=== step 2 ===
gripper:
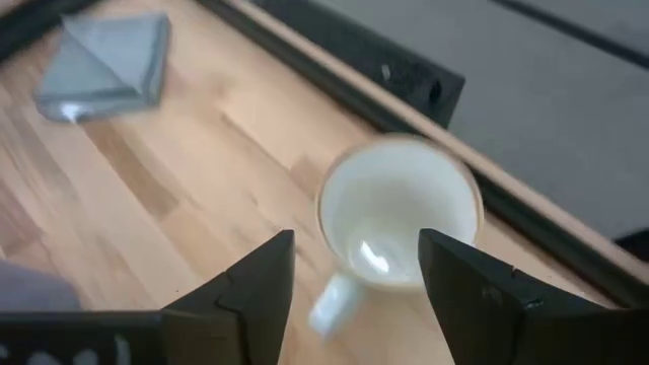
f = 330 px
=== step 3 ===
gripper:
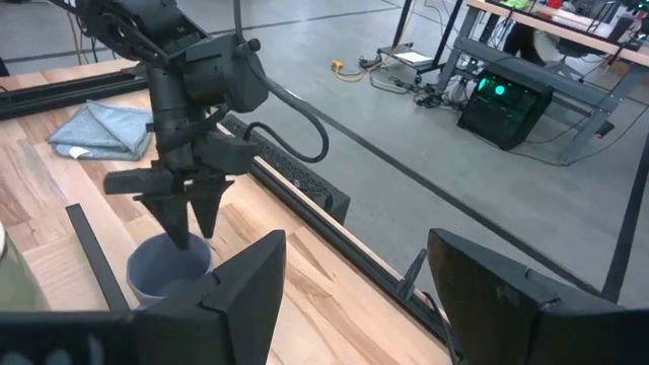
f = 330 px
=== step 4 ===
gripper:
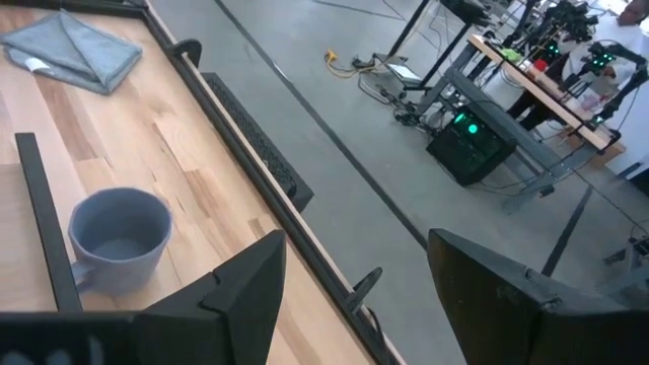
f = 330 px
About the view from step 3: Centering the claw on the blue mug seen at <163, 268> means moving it 8.3 inches left and 7.2 inches down.
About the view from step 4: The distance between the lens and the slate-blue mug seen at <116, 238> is 15.0 inches.
